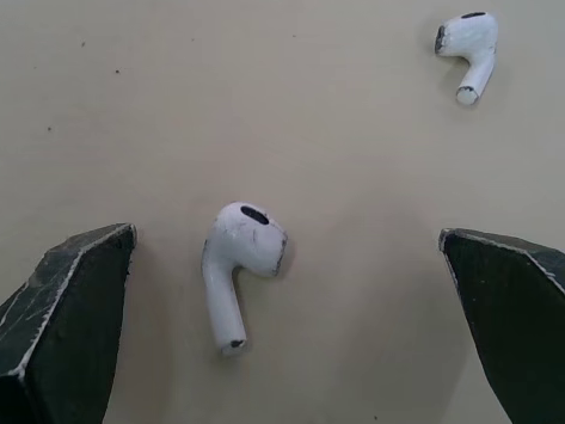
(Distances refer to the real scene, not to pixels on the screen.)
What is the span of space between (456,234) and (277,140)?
0.150 ft

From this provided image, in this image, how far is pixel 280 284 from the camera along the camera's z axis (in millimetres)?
96

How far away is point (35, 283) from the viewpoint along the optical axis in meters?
0.069

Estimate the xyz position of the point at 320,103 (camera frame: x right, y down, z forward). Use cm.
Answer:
(1.0, -2.8, 12.1)

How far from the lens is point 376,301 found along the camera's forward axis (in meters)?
0.097

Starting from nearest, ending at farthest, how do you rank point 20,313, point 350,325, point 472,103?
point 20,313, point 350,325, point 472,103

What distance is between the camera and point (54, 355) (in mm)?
62

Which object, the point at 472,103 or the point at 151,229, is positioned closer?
the point at 151,229

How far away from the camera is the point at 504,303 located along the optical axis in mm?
82

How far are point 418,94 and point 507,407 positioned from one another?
0.257 ft

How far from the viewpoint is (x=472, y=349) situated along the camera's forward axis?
3.74 inches

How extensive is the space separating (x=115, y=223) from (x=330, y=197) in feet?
0.157

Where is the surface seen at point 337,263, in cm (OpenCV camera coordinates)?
(1.2, 1.1, 10.0)

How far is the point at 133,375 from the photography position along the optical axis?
0.085m

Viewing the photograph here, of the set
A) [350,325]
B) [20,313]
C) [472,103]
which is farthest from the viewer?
[472,103]

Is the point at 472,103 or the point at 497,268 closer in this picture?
the point at 497,268

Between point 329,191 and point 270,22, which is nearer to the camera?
point 329,191

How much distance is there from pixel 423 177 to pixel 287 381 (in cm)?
5.7

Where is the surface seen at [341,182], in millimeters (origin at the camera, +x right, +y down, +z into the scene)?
(14, -7, 110)

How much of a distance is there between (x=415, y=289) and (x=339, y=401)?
0.092 ft

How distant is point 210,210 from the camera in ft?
0.336

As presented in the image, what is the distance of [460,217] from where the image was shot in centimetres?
10.9

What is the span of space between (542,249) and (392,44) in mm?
78
